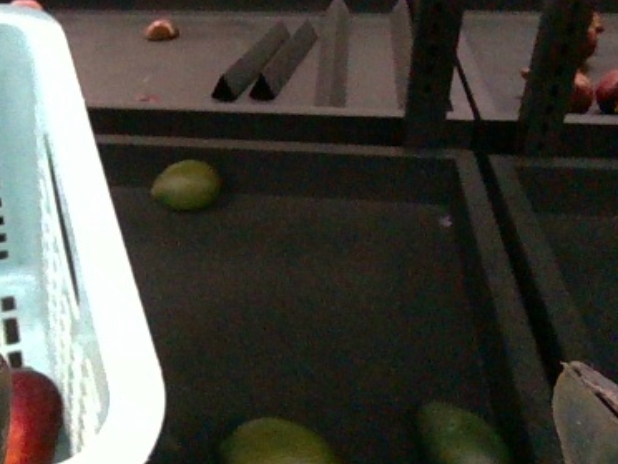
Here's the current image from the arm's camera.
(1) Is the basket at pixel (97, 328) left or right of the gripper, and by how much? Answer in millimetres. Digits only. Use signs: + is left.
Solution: 56
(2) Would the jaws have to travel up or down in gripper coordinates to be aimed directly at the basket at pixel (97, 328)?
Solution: down
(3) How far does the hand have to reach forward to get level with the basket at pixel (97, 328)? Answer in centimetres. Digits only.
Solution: 11.5
